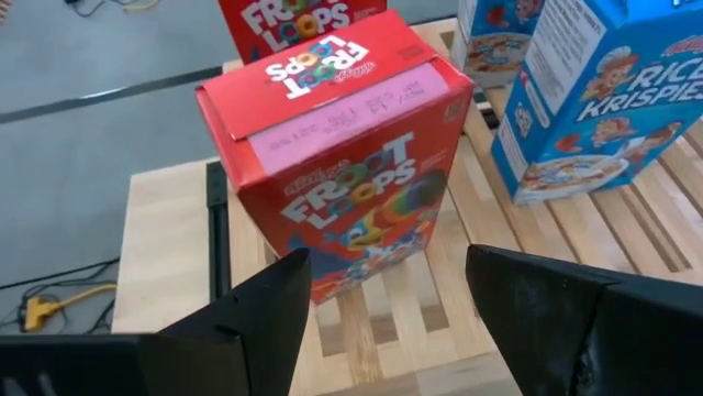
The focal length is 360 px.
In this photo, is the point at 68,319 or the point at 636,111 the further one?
the point at 68,319

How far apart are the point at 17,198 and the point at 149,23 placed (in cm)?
104.5

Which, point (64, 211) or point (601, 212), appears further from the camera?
point (64, 211)

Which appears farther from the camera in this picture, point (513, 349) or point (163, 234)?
point (163, 234)

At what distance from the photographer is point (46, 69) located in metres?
1.609

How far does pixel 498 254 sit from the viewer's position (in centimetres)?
8.9

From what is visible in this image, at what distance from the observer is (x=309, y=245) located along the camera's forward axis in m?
0.128

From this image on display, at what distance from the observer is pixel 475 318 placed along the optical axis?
0.187m

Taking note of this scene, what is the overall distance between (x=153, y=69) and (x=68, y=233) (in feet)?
2.781

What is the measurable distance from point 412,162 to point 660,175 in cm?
19.4

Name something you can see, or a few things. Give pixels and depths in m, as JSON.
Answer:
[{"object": "red box", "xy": [341, 165], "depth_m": 0.099}]

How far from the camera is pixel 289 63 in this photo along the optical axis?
0.105 meters

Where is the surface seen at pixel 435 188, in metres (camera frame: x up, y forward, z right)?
(0.005, 0.142, 0.032)

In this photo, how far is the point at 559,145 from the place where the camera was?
16.1 centimetres

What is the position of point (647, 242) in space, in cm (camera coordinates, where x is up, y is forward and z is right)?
(-2.2, 19.4, 16.1)

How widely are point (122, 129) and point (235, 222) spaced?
1.478 metres

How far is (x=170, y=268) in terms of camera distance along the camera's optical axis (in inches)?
15.35

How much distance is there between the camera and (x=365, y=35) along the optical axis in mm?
110
